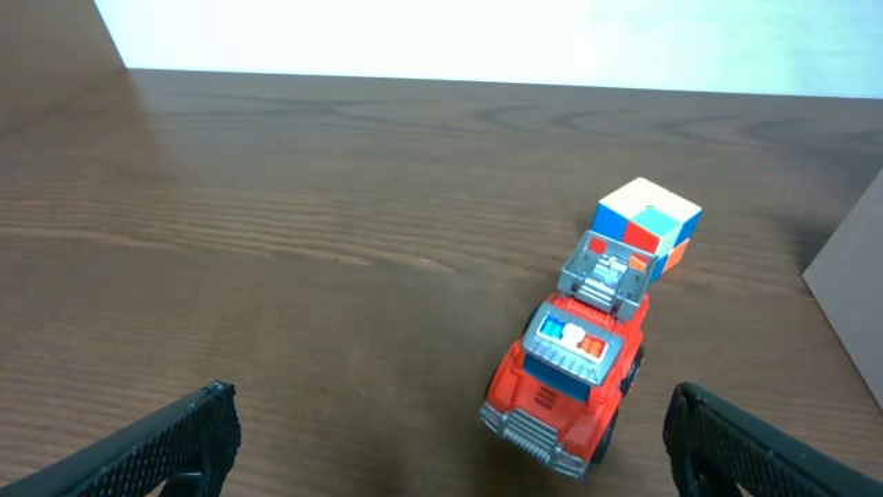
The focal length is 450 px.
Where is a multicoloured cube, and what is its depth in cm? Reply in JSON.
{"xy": [645, 216], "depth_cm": 29.4}
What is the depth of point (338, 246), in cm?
35.2
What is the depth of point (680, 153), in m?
0.446
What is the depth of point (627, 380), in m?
0.221
